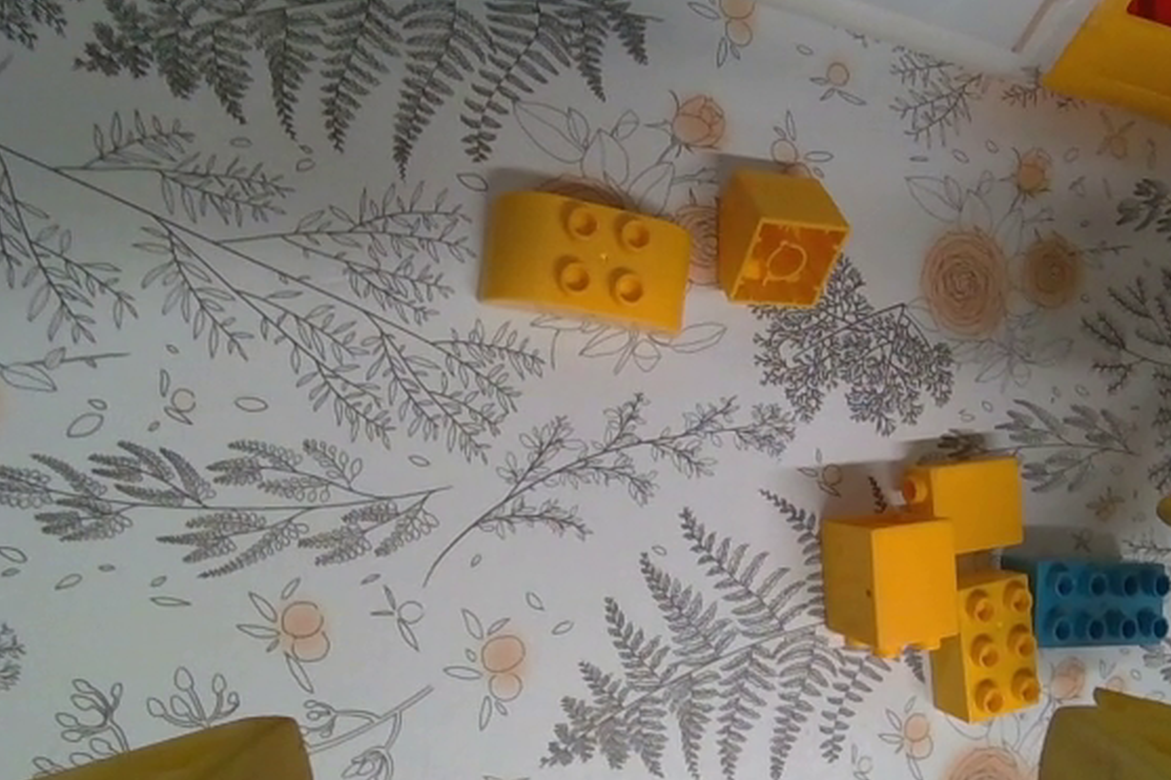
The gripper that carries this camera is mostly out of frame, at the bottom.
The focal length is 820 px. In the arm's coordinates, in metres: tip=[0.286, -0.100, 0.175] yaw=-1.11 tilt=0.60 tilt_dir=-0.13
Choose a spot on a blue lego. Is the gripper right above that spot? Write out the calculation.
Blue lego: pixel (1087, 604)
Where the gripper would land: (478, 585)
Offset right in the picture: about 0.219 m
Offset up in the picture: about -0.017 m
Picture right, in the arm's axes = (cos(yaw), sin(yaw)) = (cos(-1.11), sin(-1.11)) = (0.445, -0.896)
Picture up, in the arm's axes = (-sin(yaw), cos(yaw)) = (0.896, 0.445)
Move = offset right * picture right + offset up * picture up = 0.219 * (0.445, -0.896) + (-0.017) * (0.896, 0.445) = (0.082, -0.204) m
Target = tip + move = (0.286, -0.100) + (0.082, -0.204) = (0.368, -0.304) m
Distance to move = sqrt(0.082^2 + (-0.204)^2) = 0.220 m
Lined up (within 0.02 m)? 0.220 >= 0.02, so no
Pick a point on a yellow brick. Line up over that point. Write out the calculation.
Yellow brick: pixel (564, 257)
Where the gripper would land: (478, 585)
Offset right in the picture: about 0.021 m
Offset up in the picture: about 0.094 m
Picture right, in the arm's axes = (cos(yaw), sin(yaw)) = (cos(-1.11), sin(-1.11)) = (0.445, -0.896)
Picture up, in the arm's axes = (-sin(yaw), cos(yaw)) = (0.896, 0.445)
Move = offset right * picture right + offset up * picture up = 0.021 * (0.445, -0.896) + 0.094 * (0.896, 0.445) = (0.094, 0.023) m
Target = tip + move = (0.286, -0.100) + (0.094, 0.023) = (0.380, -0.077) m
Distance to move = sqrt(0.094^2 + 0.023^2) = 0.097 m
Lined up already (within 0.02 m)? 0.097 >= 0.02, so no
